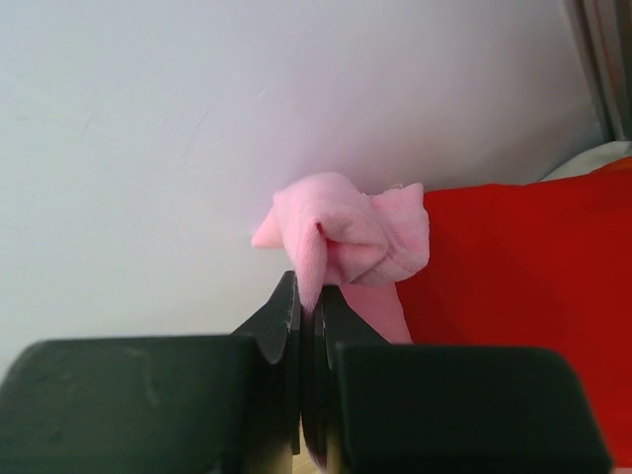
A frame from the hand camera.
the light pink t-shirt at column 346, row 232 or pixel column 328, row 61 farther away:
pixel column 328, row 61
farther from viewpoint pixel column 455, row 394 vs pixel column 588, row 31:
pixel column 588, row 31
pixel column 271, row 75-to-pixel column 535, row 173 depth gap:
16.2 centimeters
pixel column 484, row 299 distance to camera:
28.2 centimeters
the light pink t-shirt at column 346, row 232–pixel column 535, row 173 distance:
32.7 centimeters
